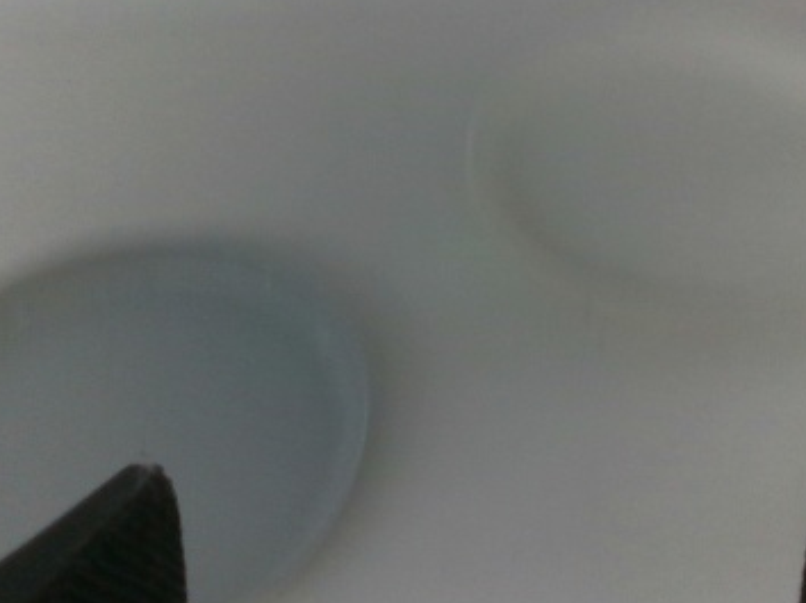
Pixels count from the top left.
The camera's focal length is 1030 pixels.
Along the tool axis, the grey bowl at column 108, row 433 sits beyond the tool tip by 10 inches.
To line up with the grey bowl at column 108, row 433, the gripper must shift left.
